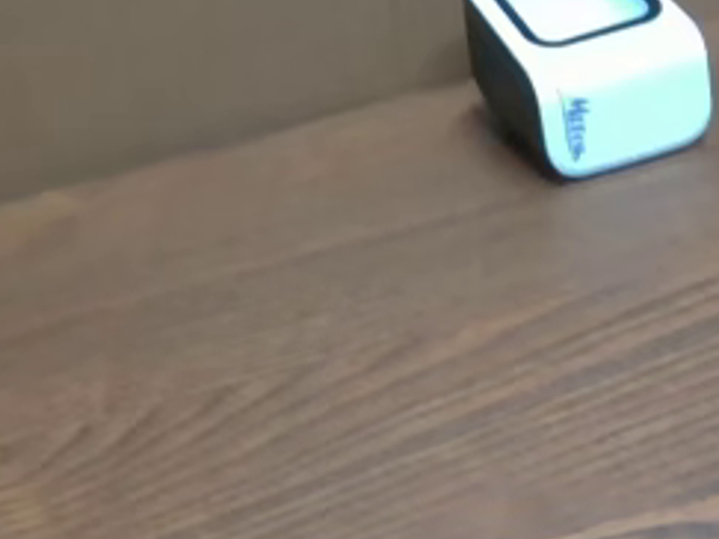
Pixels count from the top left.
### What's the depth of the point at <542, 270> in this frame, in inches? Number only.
17.4

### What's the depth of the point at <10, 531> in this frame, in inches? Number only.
13.7

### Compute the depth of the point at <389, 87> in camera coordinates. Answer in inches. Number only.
25.2

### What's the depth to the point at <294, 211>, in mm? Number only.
527

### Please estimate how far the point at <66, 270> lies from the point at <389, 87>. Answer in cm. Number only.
25.1

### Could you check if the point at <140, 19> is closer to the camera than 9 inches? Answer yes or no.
no

